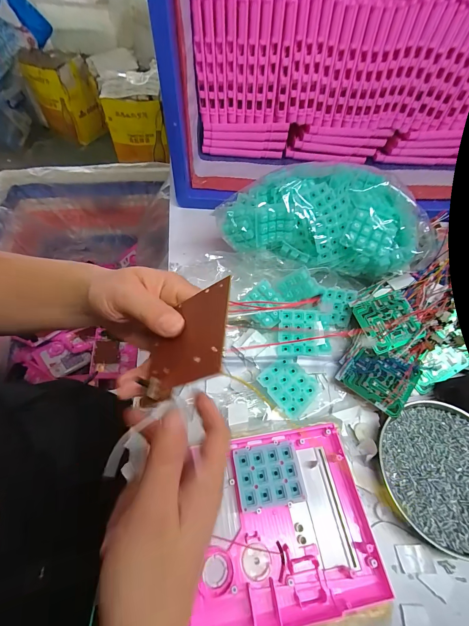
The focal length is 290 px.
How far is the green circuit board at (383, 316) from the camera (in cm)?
36.7
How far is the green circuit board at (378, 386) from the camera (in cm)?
33.8
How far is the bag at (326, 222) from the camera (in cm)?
39.4
